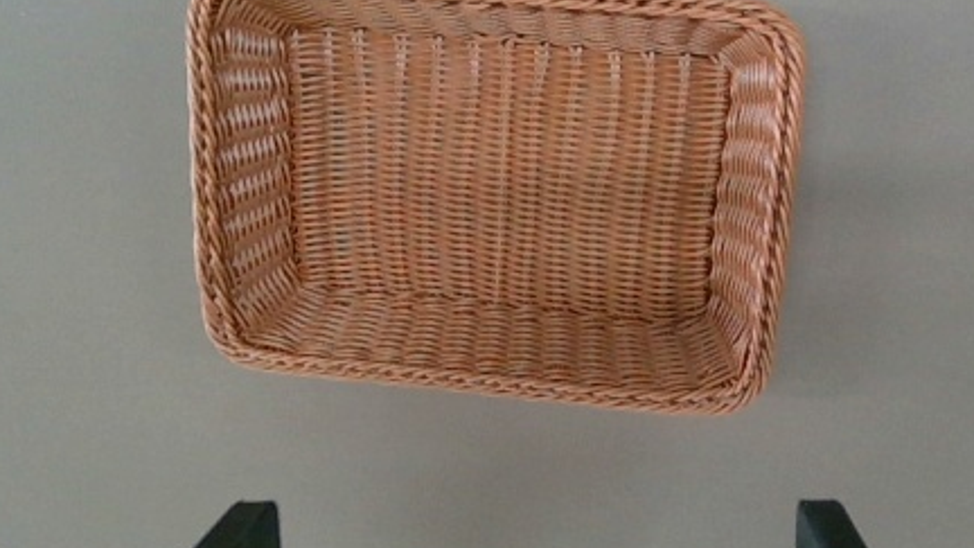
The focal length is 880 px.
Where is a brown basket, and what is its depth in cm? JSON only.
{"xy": [501, 186], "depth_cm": 55.5}
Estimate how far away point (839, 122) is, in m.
0.535
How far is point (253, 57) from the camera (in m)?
0.510
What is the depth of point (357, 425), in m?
0.601
